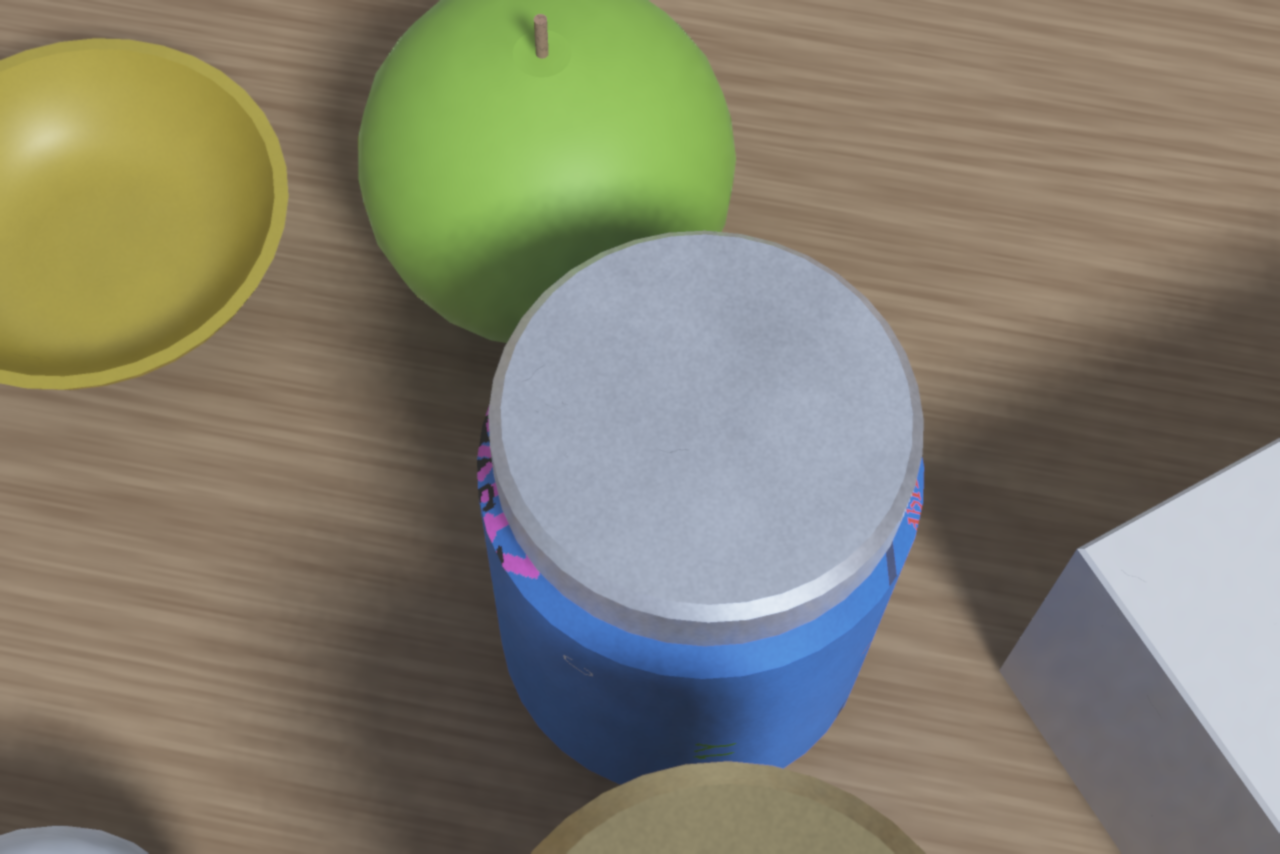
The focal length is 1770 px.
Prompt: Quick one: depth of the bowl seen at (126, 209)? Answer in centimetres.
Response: 40 cm

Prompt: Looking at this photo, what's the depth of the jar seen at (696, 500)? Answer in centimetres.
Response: 27 cm

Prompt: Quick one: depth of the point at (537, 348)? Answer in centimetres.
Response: 28 cm

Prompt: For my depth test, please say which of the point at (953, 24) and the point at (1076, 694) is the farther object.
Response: the point at (953, 24)

